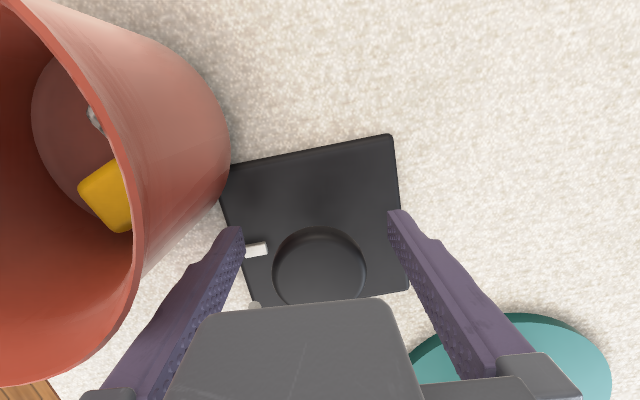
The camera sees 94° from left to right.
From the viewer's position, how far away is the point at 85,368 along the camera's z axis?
0.226m

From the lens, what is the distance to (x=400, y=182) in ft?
0.597

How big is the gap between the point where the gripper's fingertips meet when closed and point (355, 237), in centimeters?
3.4

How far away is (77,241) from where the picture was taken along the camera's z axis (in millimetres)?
155

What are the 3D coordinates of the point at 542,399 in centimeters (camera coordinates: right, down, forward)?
(4.5, 4.1, 6.1)

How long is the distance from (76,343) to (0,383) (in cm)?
2.5

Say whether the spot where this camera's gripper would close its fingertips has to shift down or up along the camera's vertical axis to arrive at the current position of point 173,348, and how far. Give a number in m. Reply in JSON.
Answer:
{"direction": "down", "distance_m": 0.025}

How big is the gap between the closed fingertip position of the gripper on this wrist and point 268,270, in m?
0.051

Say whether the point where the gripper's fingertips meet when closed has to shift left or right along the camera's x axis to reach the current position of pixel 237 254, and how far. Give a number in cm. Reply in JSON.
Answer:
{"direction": "left", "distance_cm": 3.9}

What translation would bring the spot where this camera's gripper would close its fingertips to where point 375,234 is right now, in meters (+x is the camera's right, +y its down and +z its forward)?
(0.038, 0.004, 0.021)

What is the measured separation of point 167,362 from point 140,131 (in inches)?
2.54

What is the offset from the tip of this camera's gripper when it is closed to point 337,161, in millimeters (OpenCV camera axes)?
(13, -40, 5)

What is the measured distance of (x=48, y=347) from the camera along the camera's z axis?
9.6 cm

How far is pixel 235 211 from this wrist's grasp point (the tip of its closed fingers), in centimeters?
5.2

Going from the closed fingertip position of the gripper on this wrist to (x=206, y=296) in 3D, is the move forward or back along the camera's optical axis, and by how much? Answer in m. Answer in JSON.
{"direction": "back", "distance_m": 0.057}

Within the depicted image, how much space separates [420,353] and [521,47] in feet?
0.678

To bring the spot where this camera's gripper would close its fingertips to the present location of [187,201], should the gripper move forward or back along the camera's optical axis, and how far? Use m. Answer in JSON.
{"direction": "back", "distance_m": 0.054}

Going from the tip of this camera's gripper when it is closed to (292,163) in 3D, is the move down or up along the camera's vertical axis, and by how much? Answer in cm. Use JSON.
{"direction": "up", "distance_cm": 3.9}

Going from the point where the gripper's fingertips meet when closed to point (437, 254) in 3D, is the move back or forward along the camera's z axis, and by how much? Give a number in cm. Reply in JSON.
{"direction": "back", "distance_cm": 5.1}

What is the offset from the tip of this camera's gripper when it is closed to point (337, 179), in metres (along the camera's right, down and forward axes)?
(0.013, -0.030, 0.008)
